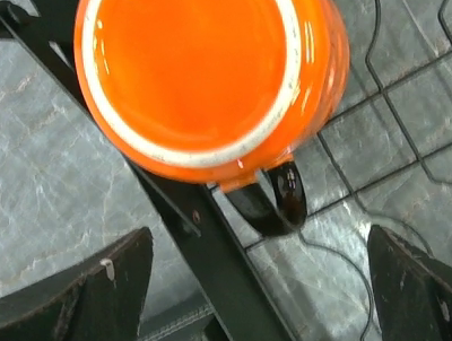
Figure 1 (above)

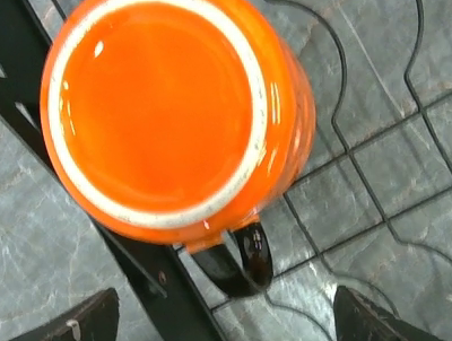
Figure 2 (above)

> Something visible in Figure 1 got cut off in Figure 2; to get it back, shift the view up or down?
Down
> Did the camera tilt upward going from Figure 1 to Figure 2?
Yes
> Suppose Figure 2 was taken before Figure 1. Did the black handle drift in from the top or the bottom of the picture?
The bottom
